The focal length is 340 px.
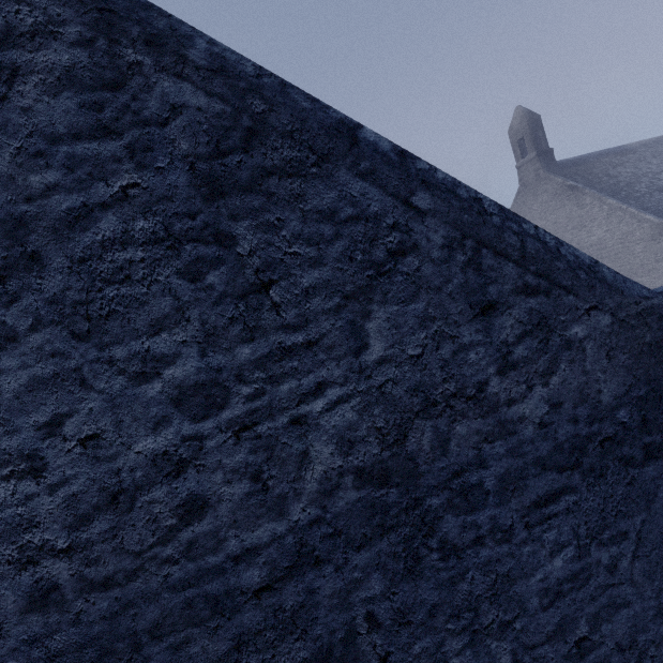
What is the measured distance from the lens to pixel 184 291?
1495mm

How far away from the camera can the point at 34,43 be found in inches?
55.4

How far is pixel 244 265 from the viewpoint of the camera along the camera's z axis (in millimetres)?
1538

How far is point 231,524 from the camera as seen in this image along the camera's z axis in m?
1.53

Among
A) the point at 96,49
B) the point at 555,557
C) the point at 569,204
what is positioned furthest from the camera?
the point at 569,204

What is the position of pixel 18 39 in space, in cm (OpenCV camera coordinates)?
(-127, -119, 140)

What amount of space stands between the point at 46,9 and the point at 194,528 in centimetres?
226

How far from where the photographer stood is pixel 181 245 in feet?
4.90

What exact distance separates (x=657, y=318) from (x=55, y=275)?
2945mm

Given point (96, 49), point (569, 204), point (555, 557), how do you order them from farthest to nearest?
point (569, 204) > point (555, 557) > point (96, 49)

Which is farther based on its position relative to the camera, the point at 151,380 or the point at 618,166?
the point at 618,166

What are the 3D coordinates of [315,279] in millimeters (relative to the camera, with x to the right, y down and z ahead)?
(-74, -244, 1589)

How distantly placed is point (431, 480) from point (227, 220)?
1562mm

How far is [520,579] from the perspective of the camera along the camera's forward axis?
1.77 m

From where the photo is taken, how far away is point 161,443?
4.84 ft

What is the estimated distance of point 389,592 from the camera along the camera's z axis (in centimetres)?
166

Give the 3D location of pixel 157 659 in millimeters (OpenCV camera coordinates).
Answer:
(-747, 1412, 1487)

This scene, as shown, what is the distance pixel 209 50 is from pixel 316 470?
2.00 metres

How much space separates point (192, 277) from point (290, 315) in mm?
456

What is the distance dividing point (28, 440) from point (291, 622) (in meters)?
1.39

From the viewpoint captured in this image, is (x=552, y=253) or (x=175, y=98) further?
(x=552, y=253)

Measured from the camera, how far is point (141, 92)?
1.47m

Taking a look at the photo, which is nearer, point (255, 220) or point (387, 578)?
point (255, 220)
